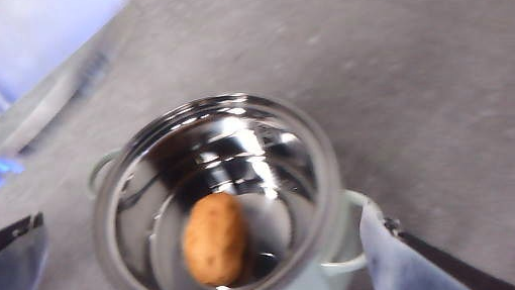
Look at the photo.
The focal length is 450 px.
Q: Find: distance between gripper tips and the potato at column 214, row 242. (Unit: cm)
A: 29.9
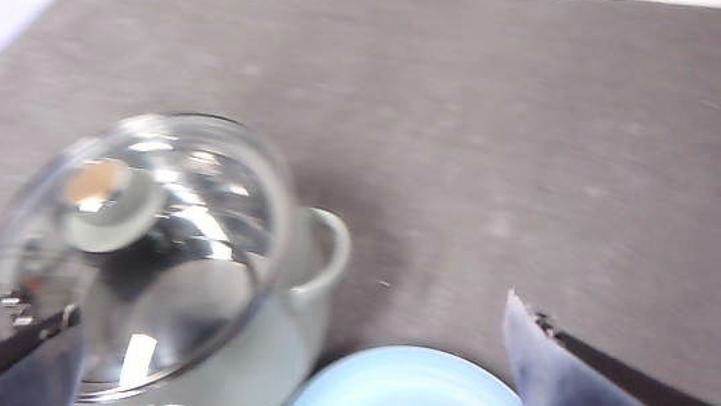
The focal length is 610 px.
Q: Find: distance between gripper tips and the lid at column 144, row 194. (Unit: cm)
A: 28.5
